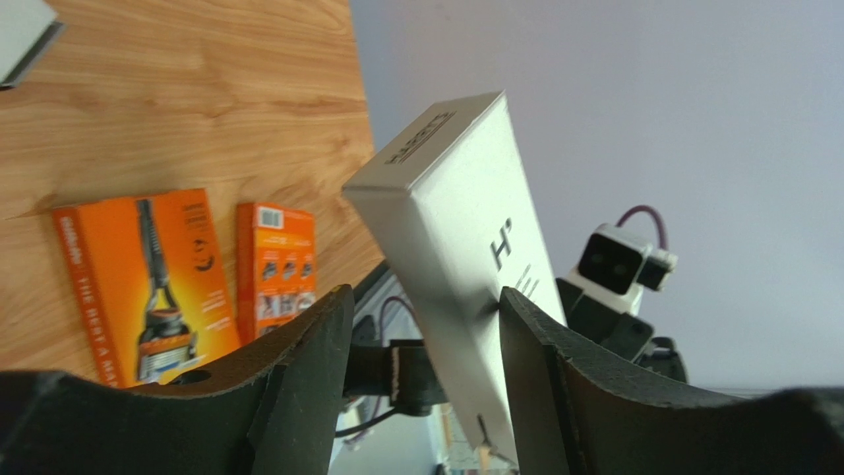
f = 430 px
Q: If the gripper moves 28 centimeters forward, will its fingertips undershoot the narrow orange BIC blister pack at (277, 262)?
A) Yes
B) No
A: B) No
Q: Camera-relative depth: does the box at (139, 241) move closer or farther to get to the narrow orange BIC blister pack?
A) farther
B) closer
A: A) farther
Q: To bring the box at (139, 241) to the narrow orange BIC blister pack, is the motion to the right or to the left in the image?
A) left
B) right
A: B) right
